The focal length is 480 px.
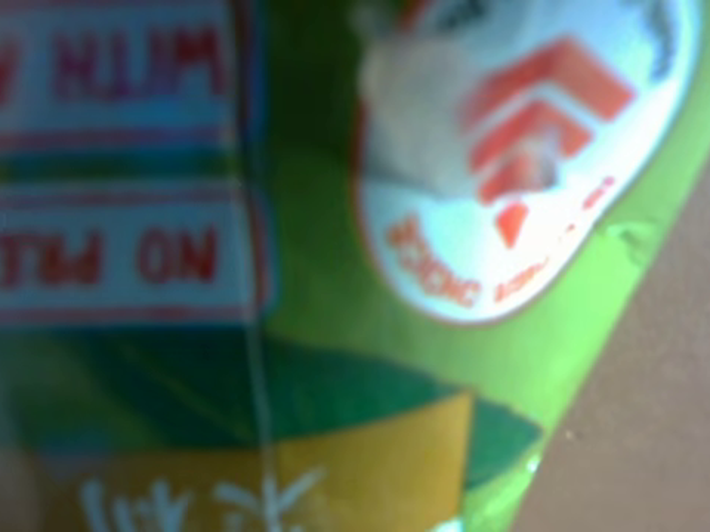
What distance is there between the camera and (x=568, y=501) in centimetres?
31.4

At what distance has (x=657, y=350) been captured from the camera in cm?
20.2

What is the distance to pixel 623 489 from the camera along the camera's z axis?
290 mm

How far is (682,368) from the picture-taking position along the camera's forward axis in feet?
0.674

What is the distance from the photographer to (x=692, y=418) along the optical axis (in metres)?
0.228

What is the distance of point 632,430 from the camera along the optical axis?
248 mm

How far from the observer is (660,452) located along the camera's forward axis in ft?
0.835
